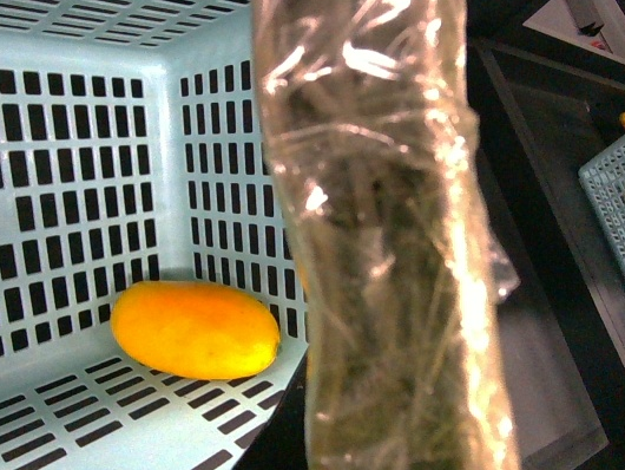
Input: Does point <86, 227> lie farther from the camera than point <150, 26>?
Output: yep
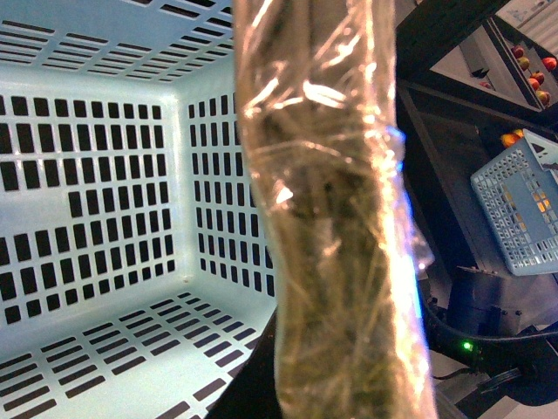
Input: Does point <87, 166> lie farther from the camera than point <23, 371>?
Output: yep
